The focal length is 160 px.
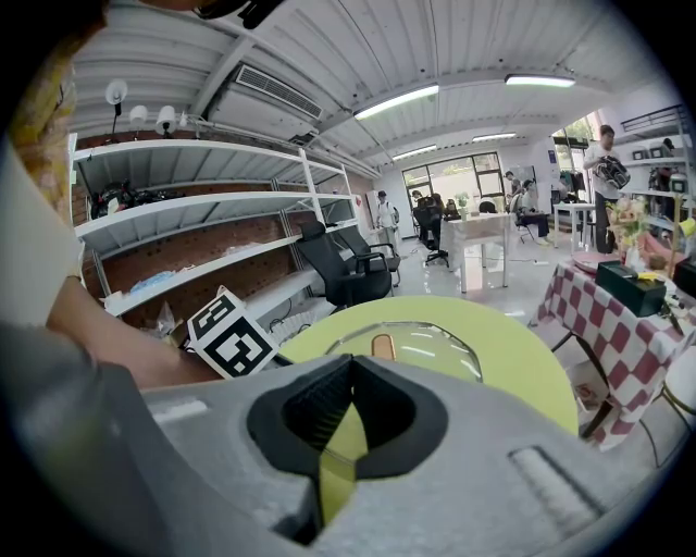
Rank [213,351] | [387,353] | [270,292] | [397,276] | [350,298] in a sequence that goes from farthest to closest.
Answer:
1. [397,276]
2. [270,292]
3. [350,298]
4. [387,353]
5. [213,351]

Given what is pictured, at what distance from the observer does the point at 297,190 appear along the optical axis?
93.27 inches

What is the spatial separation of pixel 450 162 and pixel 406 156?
1.567m

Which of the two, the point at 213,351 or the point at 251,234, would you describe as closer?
the point at 213,351

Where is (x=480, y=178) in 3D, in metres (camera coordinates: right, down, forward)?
(4.049, -2.951, 3.986)

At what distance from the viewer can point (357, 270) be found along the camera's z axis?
1.954 meters

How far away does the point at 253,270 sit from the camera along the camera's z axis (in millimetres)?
1728

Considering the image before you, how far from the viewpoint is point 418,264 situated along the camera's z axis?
116.52 inches

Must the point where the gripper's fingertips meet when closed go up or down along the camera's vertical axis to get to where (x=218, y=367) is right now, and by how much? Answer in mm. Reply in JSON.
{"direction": "down", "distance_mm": 38}

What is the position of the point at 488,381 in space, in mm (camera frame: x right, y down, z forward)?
(209, 166, 179)

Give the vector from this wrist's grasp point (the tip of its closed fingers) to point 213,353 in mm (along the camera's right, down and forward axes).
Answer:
(-124, 23, 14)

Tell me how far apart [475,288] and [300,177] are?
2.761 metres

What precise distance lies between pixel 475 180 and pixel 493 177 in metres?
0.633

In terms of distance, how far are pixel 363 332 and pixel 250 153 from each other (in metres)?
1.669

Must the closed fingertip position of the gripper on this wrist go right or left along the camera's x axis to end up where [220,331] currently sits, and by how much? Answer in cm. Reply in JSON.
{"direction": "left", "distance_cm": 11.9}

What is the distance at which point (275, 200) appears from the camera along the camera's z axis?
1.436 metres

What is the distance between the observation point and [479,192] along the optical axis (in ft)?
13.393

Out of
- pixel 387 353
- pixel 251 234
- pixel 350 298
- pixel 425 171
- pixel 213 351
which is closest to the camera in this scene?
pixel 213 351

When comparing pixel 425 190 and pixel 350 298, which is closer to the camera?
pixel 350 298

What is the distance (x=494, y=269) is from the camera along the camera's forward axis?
6.203ft

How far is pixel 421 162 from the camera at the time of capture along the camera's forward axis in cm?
434.0

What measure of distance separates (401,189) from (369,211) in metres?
1.325

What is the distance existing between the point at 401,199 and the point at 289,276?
14.186 feet

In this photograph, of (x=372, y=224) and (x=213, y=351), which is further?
(x=372, y=224)

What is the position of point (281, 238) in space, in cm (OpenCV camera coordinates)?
(-94.2, -45.3, 208.1)

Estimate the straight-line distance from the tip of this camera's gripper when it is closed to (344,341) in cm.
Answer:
29.7

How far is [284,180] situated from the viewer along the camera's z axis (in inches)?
81.27
